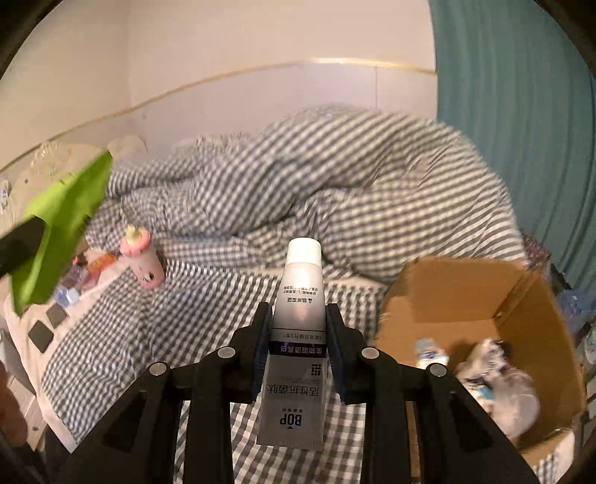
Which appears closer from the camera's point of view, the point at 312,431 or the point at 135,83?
the point at 312,431

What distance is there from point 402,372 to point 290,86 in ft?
4.305

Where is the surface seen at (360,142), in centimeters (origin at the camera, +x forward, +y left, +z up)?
(37.0, -11.2, 19.1)

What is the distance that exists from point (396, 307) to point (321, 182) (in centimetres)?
25.4

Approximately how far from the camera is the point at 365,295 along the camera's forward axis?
43.6cm

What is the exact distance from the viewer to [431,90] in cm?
82.3

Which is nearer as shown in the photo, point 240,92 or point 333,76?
point 333,76

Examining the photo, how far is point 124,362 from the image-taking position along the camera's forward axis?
0.310m

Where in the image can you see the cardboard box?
(522, 298)

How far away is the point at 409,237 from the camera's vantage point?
1.238ft

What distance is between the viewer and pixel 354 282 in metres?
0.470

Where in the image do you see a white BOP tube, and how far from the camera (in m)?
(300, 335), 0.104 m

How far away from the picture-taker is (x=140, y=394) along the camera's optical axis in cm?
5.0

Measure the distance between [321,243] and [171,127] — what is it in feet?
4.900

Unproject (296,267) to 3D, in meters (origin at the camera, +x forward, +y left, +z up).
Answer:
(0.122, 0.001, -0.010)

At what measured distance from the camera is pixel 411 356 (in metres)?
0.180

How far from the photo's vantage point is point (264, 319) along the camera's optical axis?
0.105 metres

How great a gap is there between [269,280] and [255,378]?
0.425 metres
